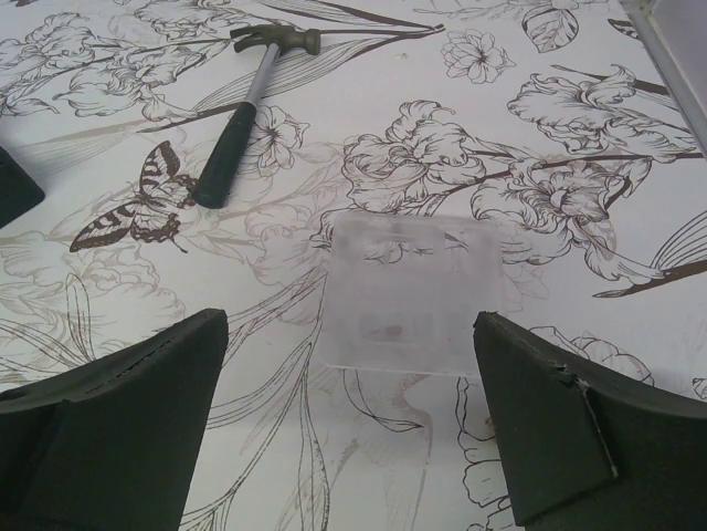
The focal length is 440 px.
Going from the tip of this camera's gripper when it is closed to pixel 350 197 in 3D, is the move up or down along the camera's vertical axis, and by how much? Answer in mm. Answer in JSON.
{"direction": "up", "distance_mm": 61}

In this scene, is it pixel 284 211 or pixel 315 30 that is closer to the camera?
pixel 284 211

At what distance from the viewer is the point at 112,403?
0.079 metres

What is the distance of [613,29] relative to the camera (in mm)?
354

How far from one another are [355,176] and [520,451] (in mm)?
199

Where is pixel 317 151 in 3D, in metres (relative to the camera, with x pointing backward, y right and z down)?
(-0.282, -0.026, -0.076)

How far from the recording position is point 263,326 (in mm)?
224

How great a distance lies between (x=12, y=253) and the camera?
241mm

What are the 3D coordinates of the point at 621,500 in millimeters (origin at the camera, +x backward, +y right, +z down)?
(-70, 43, 38)

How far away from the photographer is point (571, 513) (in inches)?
3.31

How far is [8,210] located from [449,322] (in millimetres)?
258

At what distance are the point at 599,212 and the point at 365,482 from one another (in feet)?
0.677

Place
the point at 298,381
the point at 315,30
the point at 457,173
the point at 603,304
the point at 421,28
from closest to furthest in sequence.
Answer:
1. the point at 298,381
2. the point at 603,304
3. the point at 457,173
4. the point at 315,30
5. the point at 421,28

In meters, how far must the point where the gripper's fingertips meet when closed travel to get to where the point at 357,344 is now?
0.074

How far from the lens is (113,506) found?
0.267ft

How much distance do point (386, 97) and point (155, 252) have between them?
7.35 inches

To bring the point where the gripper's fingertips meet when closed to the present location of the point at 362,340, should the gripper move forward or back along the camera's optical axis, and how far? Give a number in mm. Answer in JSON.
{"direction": "forward", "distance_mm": 72}

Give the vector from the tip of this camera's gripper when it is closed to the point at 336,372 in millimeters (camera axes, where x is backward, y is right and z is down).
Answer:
(-64, -4, 33)

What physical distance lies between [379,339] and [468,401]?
0.052 m

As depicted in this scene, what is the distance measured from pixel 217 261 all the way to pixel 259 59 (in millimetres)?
176

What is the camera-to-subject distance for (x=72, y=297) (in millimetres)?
229

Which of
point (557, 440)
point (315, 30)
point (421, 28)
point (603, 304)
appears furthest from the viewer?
point (421, 28)

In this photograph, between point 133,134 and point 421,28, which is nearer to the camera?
point 133,134

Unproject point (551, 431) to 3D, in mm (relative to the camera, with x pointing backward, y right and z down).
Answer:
(-92, 42, 35)

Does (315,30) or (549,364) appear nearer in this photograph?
(549,364)

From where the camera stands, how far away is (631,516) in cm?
7.0

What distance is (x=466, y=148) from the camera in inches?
11.25
